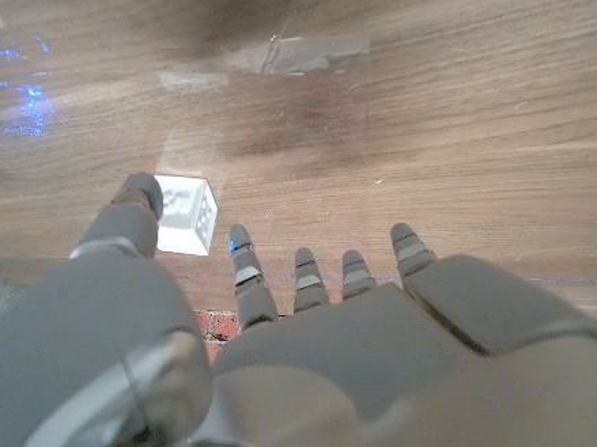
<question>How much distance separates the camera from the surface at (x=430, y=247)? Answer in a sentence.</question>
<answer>The scene depth at the surface at (x=430, y=247) is 36 cm.</answer>
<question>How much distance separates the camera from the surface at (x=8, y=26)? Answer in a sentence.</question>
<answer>The scene depth at the surface at (x=8, y=26) is 17 cm.</answer>
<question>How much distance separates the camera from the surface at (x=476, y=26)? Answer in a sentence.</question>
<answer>The scene depth at the surface at (x=476, y=26) is 16 cm.</answer>
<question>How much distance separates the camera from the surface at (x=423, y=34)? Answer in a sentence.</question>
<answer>The scene depth at the surface at (x=423, y=34) is 17 cm.</answer>
